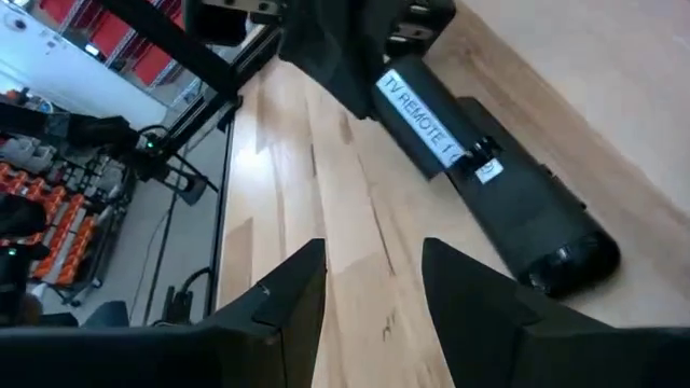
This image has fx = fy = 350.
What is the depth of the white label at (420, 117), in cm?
18.0
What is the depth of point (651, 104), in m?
0.164
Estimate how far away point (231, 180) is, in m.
0.434
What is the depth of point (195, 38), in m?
0.218
